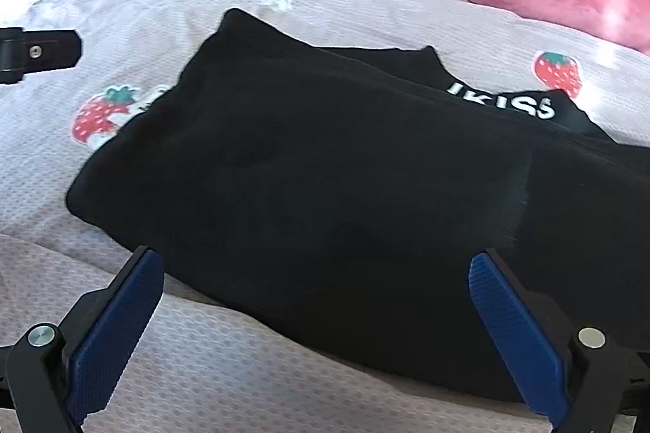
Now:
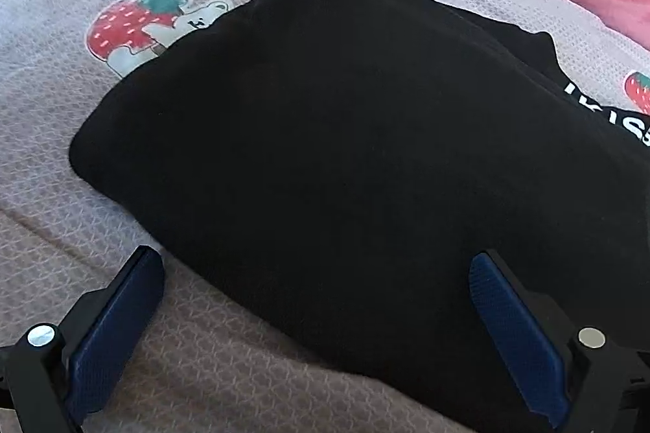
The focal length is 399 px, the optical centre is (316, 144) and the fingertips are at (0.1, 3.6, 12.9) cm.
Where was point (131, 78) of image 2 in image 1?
[98, 153]
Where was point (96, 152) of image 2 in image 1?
[84, 204]
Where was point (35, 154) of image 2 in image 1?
[46, 207]
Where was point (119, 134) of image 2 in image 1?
[93, 187]
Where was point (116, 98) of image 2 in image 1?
[89, 167]
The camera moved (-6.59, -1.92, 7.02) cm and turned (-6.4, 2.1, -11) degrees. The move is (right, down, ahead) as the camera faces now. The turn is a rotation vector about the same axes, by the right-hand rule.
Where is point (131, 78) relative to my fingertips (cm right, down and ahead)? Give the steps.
Same point in image 1: (98, 153)
Lens distortion: too large to triangulate
Estimated depth: about 13.6 cm
Right of the camera: about -6.9 cm
Down from the camera: about -2.5 cm
From the fingertips = (right, down, depth) - fingertips = (-6.9, -2.5, 13.6) - (0.1, 3.6, 12.9) = (-7.0, -6.1, 0.7) cm
Between the fingers? no
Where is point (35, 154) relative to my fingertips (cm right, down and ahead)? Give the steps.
Same point in image 1: (46, 207)
Lens distortion: significant, but it mostly cancels in the depth
Corrected for the turn = (46, 207) rotated by (6.4, -2.1, 11) degrees = (22, 108)
Parallax in y = 108 - 154 = -46 px
Pixels from centre = 108 - 144 = -36 px
Depth = (focal length * move down - pixels from centre * move ahead) / parallax = (399 * (-1.92) - (-36) * 7.02) / (-46) = (-766.08 - (-252.72)) / (-46) = -513.36 / (-46) = 11.2 cm
Right of the camera: about -9.7 cm
Down from the camera: about 0.3 cm
From the fingertips = (right, down, depth) - fingertips = (-9.7, 0.3, 11.2) - (0.1, 3.6, 12.9) = (-9.8, -3.3, -1.7) cm
Between the fingers? no
